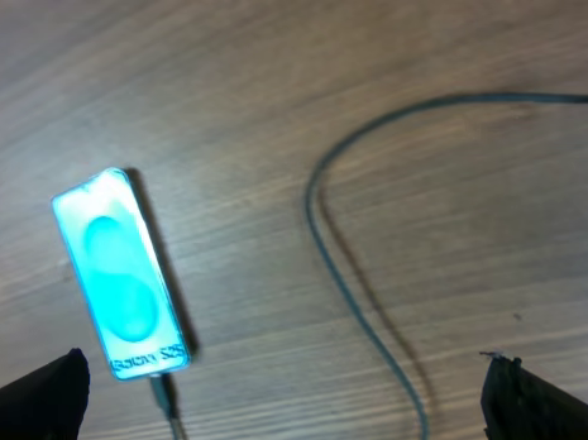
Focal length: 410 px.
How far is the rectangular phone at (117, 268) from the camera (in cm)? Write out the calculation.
Real size ≈ 14.5 cm
Edges: (87, 183), (155, 373)
Size in the image = √((155 - 87)² + (373 - 183)²) = 202 px
Distance from the camera = focal length × real size / size in the image = 410 × 14.5 / 202 = 29.4 cm
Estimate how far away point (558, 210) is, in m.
0.222
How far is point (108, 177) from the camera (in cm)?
28.6
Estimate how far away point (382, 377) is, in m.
0.256
